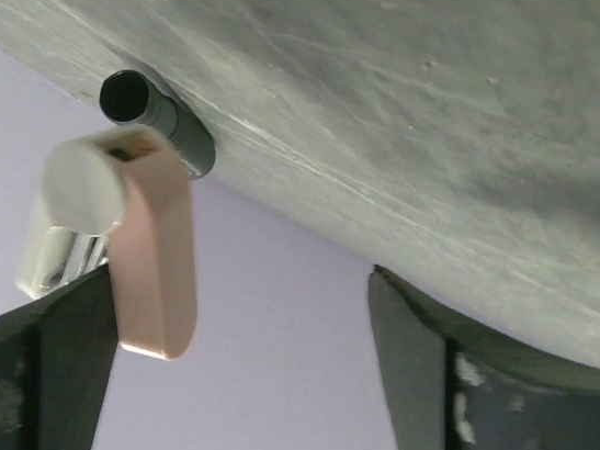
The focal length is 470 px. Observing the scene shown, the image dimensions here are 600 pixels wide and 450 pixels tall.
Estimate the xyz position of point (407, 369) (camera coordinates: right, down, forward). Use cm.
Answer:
(2.4, 3.2, 10.8)

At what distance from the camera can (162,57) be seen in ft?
0.527

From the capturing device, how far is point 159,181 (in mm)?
119

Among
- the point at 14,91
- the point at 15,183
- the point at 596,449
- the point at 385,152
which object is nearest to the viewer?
the point at 596,449

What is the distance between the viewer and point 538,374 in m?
0.068

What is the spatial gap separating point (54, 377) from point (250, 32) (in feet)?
0.272

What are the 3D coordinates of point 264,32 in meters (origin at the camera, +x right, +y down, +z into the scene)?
(-0.007, -0.040, 0.098)

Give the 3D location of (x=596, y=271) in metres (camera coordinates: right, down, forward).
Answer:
(0.085, 0.013, 0.142)

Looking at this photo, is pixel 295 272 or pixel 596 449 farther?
pixel 295 272

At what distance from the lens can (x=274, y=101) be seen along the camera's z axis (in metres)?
0.143

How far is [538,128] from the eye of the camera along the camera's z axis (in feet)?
0.261

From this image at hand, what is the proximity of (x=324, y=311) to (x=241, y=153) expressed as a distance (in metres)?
0.364

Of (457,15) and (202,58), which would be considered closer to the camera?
(457,15)

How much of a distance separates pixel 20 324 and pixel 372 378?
1.681 ft

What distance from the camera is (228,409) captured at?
623 millimetres

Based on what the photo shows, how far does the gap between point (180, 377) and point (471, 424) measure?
65.5cm

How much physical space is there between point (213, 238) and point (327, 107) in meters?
0.614

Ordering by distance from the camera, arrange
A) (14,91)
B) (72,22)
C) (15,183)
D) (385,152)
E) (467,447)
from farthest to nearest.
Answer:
(15,183)
(14,91)
(72,22)
(385,152)
(467,447)

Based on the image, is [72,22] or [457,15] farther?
[72,22]

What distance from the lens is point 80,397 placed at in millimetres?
107

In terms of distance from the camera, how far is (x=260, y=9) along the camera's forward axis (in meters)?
0.088

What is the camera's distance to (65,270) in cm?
13.5

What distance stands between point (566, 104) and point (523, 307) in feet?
0.807
